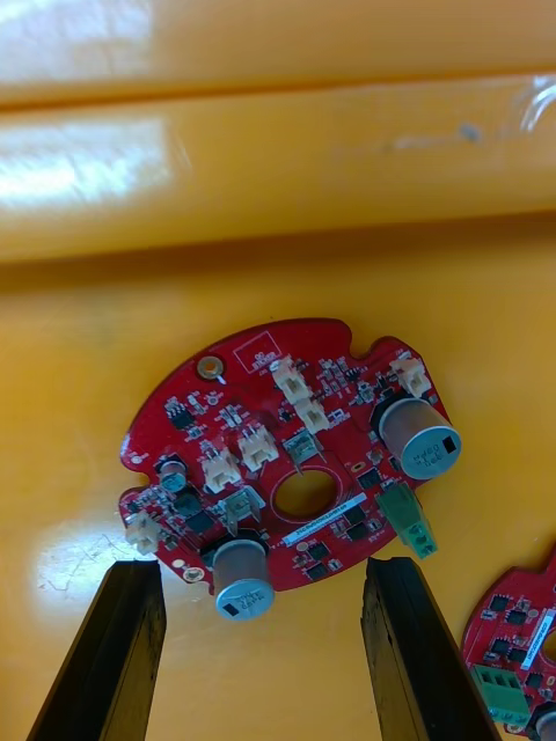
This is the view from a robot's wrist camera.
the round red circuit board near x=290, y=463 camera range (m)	0.124
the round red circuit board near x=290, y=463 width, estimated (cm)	9.4
